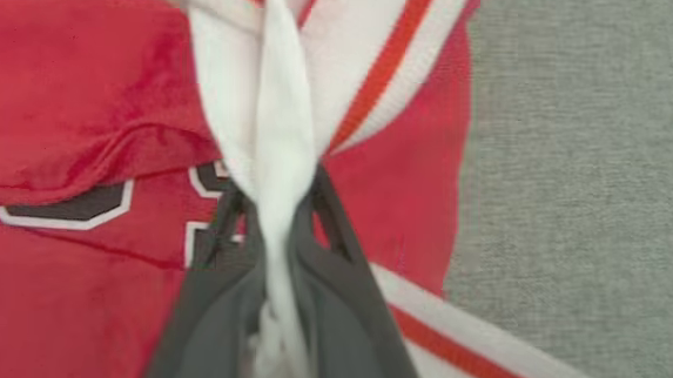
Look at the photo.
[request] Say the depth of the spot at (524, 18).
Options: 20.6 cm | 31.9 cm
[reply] 20.6 cm
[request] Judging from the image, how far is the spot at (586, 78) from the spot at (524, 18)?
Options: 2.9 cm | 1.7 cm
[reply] 2.9 cm
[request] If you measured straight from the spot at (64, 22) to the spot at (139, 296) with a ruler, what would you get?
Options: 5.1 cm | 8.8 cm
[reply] 8.8 cm
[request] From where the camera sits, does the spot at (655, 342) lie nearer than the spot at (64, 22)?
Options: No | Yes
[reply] No
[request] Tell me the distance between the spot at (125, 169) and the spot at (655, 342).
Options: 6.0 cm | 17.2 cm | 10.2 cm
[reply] 17.2 cm
